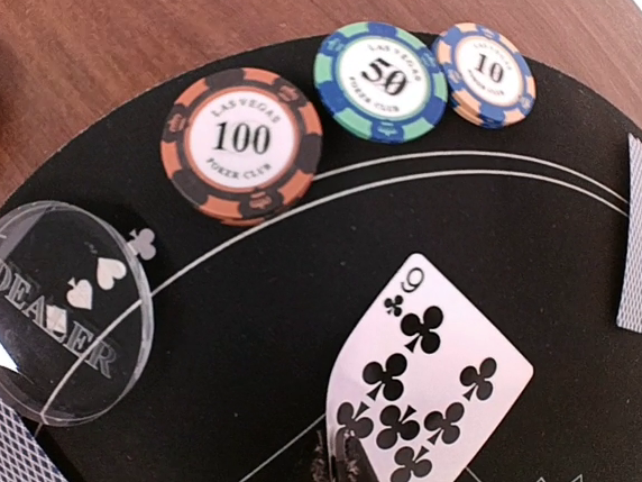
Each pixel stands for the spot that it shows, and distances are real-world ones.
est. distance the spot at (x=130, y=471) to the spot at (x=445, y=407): 0.10m
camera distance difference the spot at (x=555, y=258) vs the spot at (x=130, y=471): 0.03m
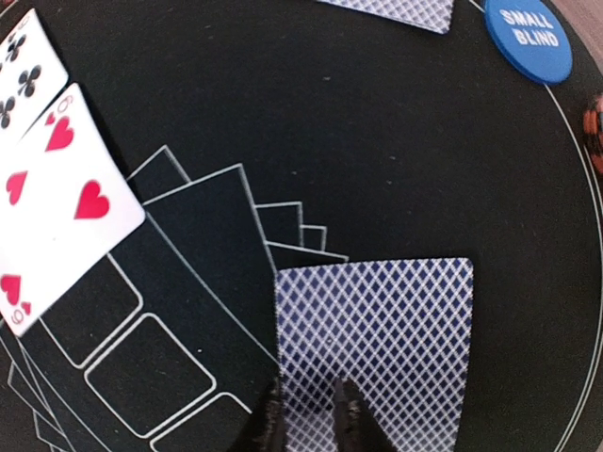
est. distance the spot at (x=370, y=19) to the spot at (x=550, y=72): 0.08m
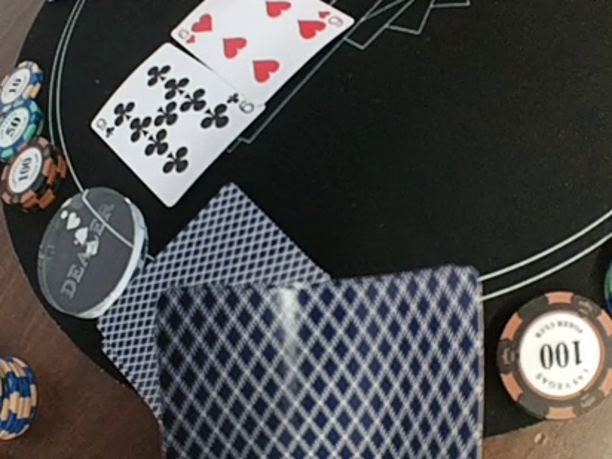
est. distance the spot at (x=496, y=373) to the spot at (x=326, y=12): 0.18m
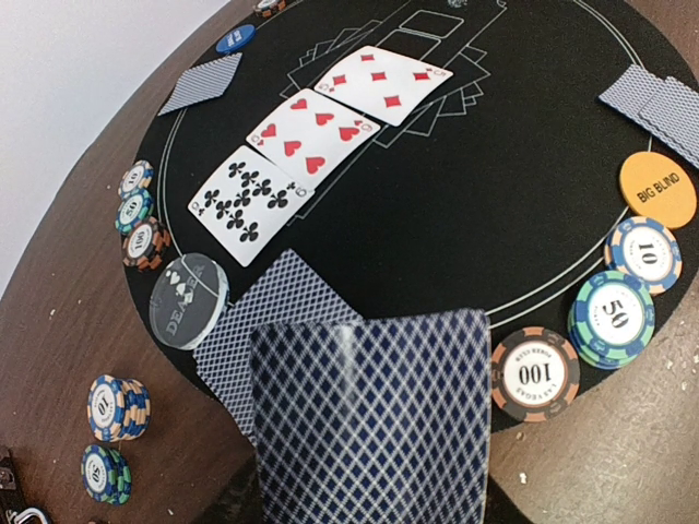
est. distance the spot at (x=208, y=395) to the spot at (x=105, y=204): 0.24m
